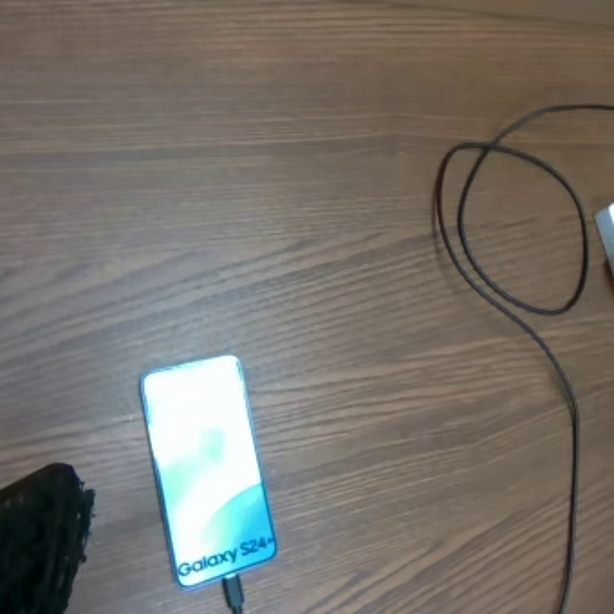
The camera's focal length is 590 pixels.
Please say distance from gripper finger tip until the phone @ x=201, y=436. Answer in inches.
15 in
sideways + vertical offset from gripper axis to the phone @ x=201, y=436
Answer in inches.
left by 5 in, then down by 9 in
